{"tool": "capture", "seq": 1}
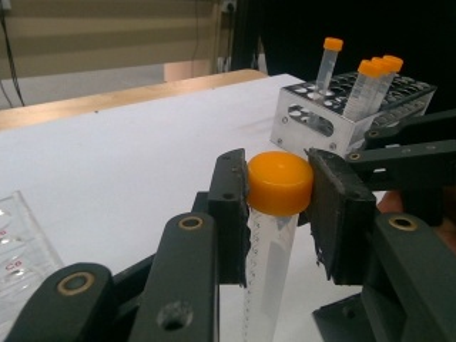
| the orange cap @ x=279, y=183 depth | 8.3 centimeters |
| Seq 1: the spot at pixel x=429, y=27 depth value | 88.7 centimeters |
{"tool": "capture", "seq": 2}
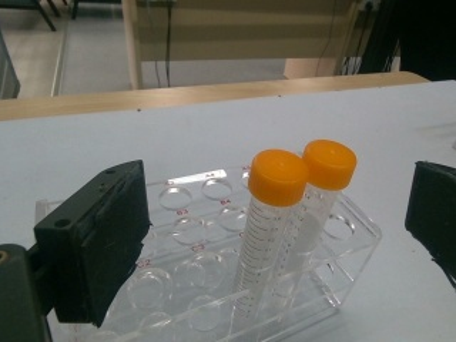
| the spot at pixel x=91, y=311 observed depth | 6.7 centimeters |
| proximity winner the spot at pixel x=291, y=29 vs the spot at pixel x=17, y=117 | the spot at pixel x=17, y=117 |
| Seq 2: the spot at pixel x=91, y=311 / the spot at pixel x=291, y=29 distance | 173.9 centimeters |
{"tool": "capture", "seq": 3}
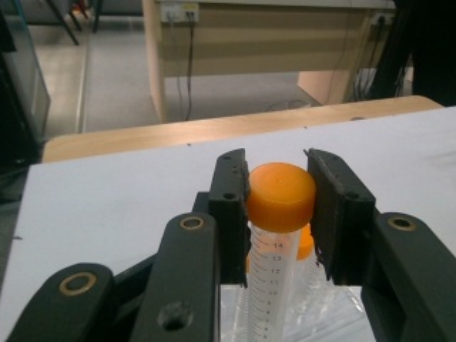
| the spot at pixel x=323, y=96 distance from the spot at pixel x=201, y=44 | 100.4 centimeters |
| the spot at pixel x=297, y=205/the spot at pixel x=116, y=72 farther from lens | the spot at pixel x=116, y=72 |
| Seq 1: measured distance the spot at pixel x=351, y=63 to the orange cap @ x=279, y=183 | 122.9 centimeters |
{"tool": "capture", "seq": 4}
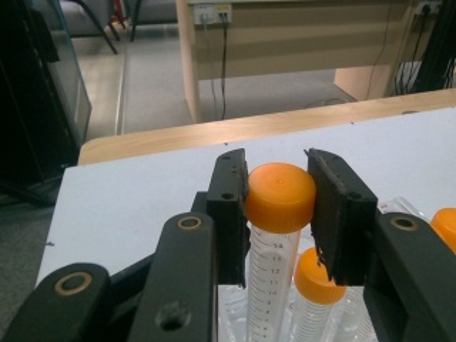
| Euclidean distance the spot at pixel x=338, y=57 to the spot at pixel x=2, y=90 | 149.5 centimeters |
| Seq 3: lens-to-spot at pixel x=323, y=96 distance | 211.9 centimeters |
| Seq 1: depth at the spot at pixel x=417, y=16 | 90.4 centimeters |
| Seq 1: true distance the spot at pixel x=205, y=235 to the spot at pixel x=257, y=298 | 5.5 centimeters |
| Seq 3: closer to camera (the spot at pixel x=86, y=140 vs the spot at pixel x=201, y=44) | the spot at pixel x=86, y=140 |
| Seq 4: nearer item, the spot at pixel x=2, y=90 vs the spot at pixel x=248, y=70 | the spot at pixel x=2, y=90 |
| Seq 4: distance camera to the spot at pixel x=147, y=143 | 46.7 centimeters |
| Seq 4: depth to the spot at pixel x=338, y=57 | 161.1 centimeters |
